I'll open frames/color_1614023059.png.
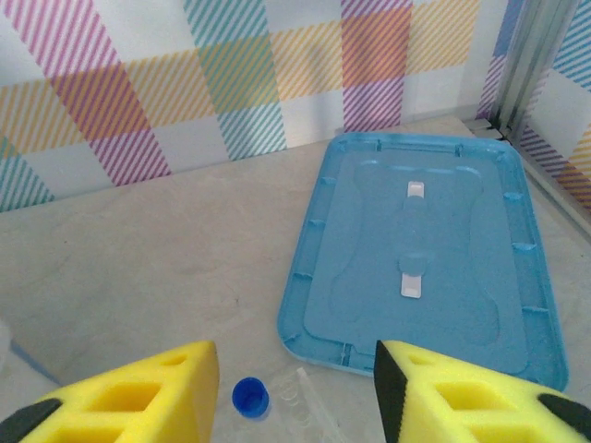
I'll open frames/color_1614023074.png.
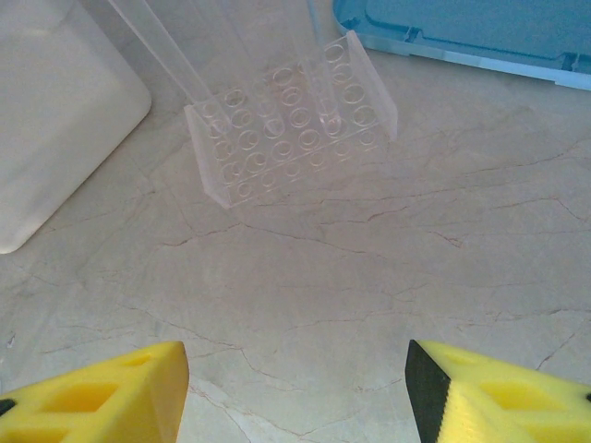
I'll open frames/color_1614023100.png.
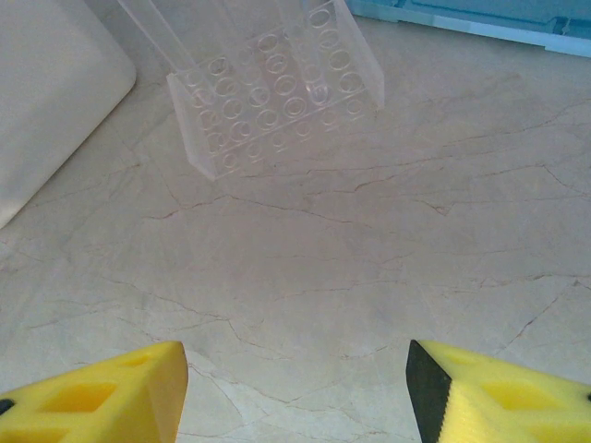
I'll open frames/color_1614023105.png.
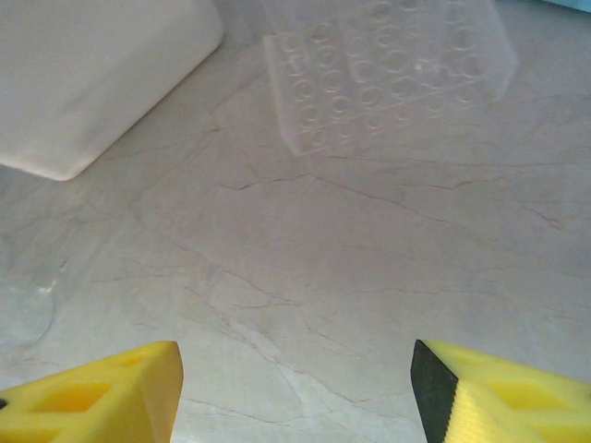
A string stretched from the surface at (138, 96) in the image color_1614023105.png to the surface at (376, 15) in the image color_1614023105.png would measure 19 cm.
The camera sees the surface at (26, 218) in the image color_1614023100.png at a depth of 30 cm.
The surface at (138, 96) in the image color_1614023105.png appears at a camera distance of 27 cm.
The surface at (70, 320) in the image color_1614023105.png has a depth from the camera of 27 cm.
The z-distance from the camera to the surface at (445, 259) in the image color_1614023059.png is 38 cm.
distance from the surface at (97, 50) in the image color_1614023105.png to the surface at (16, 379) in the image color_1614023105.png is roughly 24 cm
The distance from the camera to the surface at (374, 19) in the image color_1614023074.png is 29 cm.
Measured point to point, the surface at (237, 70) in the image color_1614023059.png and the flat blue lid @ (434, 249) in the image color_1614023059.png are 31 cm apart.
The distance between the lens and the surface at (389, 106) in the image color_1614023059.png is 52 cm.
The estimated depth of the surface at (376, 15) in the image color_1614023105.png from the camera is 26 cm.
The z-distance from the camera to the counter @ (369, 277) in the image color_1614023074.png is 23 cm.
